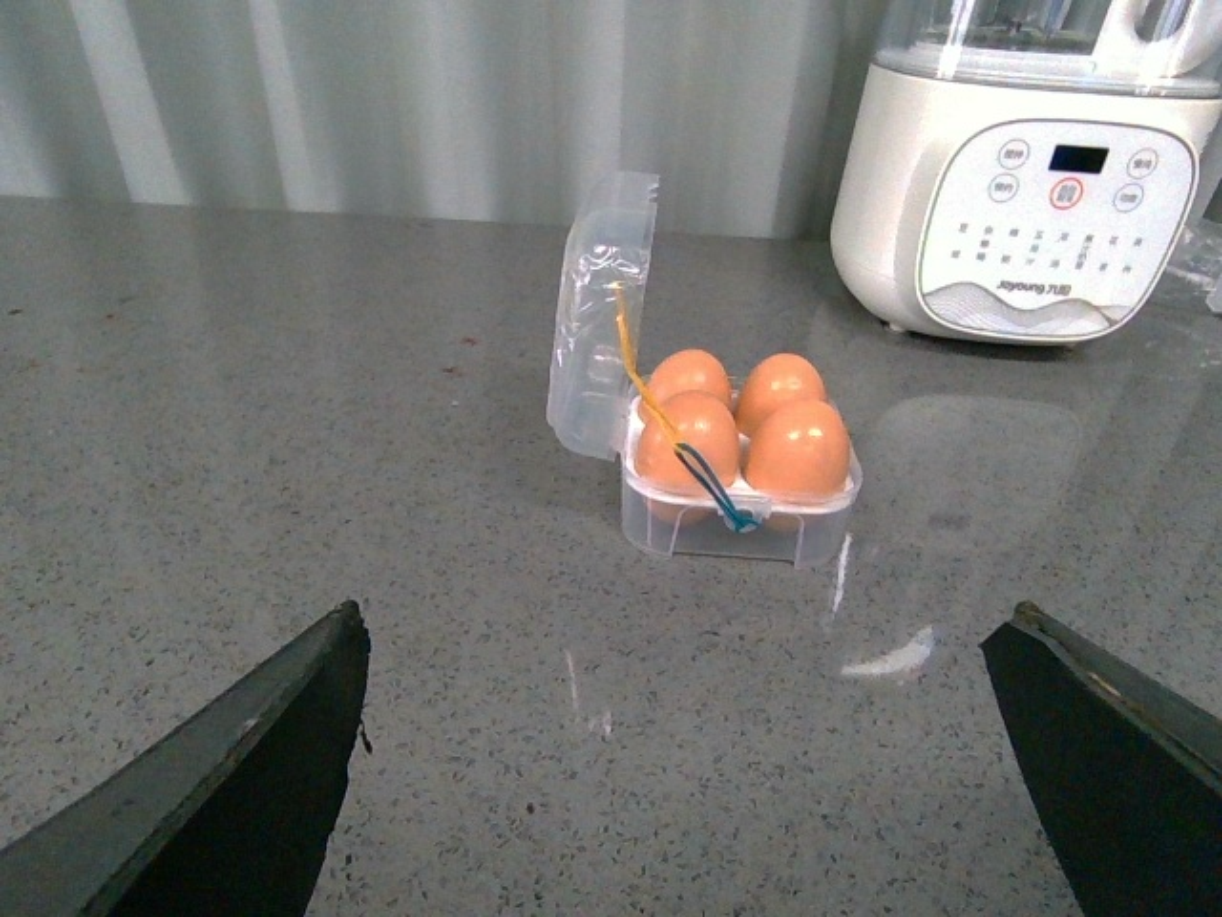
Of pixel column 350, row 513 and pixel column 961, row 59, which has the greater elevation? Pixel column 961, row 59.
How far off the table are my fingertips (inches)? 5.2 in.
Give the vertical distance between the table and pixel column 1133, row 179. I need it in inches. 5.0 in.
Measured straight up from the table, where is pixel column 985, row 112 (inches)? 6.2 in.
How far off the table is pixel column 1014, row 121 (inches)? 6.0 in.
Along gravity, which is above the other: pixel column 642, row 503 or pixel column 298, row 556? Pixel column 642, row 503.
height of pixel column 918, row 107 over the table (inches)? 6.1 in.
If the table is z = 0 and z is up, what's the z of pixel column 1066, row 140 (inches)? 5.7 in.
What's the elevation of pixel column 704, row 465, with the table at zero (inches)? 1.9 in.
